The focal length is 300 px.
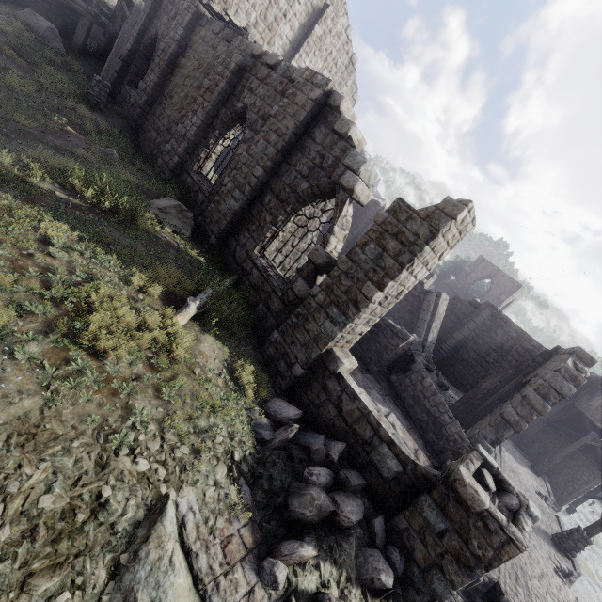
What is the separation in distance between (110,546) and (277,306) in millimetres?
5974

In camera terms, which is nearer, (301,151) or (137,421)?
(137,421)

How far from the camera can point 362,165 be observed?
765 centimetres

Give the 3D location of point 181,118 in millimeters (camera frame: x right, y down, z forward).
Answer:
(-5195, -7885, 13039)

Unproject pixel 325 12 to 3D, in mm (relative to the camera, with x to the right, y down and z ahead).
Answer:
(1317, -15228, 15898)

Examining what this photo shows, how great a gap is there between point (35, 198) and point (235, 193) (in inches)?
199

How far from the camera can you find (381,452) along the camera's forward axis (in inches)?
247

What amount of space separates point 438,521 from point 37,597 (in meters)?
5.62

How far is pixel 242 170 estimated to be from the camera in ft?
31.9

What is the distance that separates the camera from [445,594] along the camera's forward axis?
5.11 metres

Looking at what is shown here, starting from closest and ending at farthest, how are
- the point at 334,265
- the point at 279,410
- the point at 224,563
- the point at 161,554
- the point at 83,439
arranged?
the point at 161,554 → the point at 83,439 → the point at 224,563 → the point at 279,410 → the point at 334,265

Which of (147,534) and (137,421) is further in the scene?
(137,421)

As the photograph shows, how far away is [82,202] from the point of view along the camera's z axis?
725cm

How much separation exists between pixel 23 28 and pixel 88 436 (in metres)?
19.8

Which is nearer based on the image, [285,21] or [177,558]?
[177,558]

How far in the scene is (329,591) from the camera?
4504 millimetres

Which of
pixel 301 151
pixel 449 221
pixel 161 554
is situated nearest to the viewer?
pixel 161 554

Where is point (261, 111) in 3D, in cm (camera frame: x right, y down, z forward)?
(-135, -641, 1018)

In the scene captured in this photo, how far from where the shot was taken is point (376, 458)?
6324 mm

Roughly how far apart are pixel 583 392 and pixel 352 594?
1221 inches

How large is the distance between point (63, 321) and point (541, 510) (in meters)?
22.4

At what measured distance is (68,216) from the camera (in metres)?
6.30

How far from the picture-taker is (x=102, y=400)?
419cm
